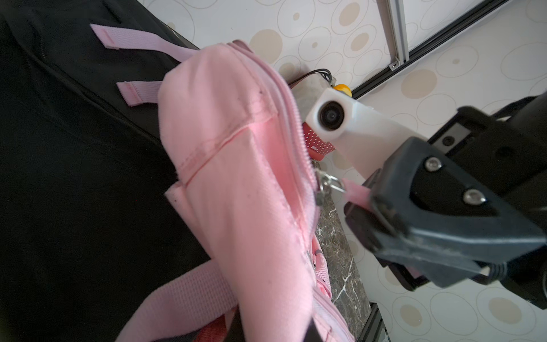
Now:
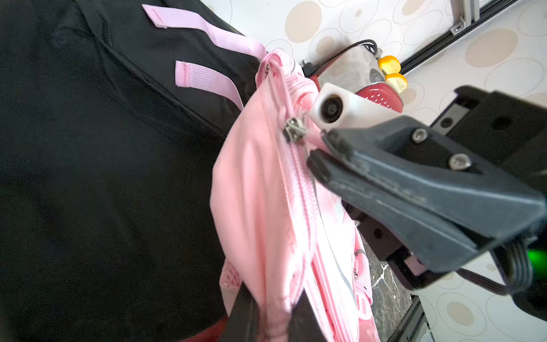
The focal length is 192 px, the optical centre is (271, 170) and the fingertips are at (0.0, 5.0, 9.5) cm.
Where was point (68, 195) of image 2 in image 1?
out of view
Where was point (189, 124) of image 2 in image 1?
[139, 145]
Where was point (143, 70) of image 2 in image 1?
[85, 87]
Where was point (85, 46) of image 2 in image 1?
[7, 57]
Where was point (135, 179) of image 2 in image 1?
[66, 211]
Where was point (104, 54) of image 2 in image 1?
[35, 68]
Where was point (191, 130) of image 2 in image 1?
[141, 152]
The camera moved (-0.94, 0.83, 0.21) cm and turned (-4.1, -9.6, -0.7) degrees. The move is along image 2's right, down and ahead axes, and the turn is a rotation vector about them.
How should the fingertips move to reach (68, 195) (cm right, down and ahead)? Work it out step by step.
In image 1: out of view, so can't triangulate
Estimated depth ~ 12.8 cm
Right of the camera = (x - centre x) * depth / focal length = (68 - 271) * 12.8 / 192 = -13.5 cm
Down from the camera = (y - centre y) * depth / focal length = (195 - 170) * 12.8 / 192 = 1.7 cm
Offset = (right, down, depth) - fingertips = (-13.5, 1.7, 12.8) - (0.0, 5.0, 9.5) = (-13.5, -3.3, 3.3) cm
Between the fingers? no
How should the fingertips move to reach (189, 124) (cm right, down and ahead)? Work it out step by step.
In image 1: (139, 145)
Lens distortion: small
Corrected for the turn = (139, 145) rotated by (4.1, 9.6, 0.7) degrees = (181, 133)
Shift in y = 133 - 124 = 9 px, too small to triangulate
Estimated depth ~ 21.9 cm
Right of the camera ~ -9.4 cm
Down from the camera ~ -4.9 cm
Offset = (right, down, depth) - fingertips = (-9.4, -4.9, 21.9) - (0.0, 5.0, 9.5) = (-9.4, -9.9, 12.4) cm
Between the fingers? no
